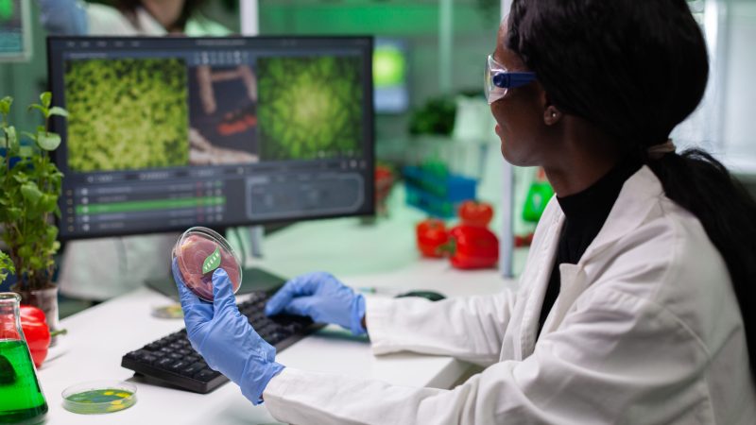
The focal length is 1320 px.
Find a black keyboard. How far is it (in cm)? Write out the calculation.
Pixel: (193, 366)
Opposite edges: (134, 374), (323, 325)
Size in the image = √((323 − 134)² + (374 − 325)²) = 195 px
True size ≈ 25.8 cm
Distance from the camera = focal length × true size ÷ size in the image = 1320 × 25.8 ÷ 195 = 174.6 cm
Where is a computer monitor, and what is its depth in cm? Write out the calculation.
Pixel: (210, 130)
Opposite edges: (62, 139), (371, 122)
Size in the image = √((371 − 62)² + (139 − 122)²) = 309 px
True size ≈ 51.2 cm
Distance from the camera = focal length × true size ÷ size in the image = 1320 × 51.2 ÷ 309 = 218.7 cm
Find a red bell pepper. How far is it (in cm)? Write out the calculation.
Pixel: (35, 332)
Opposite edges: (29, 305), (41, 365)
Size in the image = √((41 − 29)² + (365 − 305)²) = 61 px
True size ≈ 8.1 cm
Distance from the camera = focal length × true size ÷ size in the image = 1320 × 8.1 ÷ 61 = 175.3 cm
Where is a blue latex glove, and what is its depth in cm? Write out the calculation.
Pixel: (228, 337)
Opposite edges: (175, 260), (262, 399)
Size in the image = √((262 − 175)² + (399 − 260)²) = 164 px
True size ≈ 20.2 cm
Distance from the camera = focal length × true size ÷ size in the image = 1320 × 20.2 ÷ 164 = 162.6 cm
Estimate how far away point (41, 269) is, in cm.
191.3
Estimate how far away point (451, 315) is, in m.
1.92
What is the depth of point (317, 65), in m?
2.29
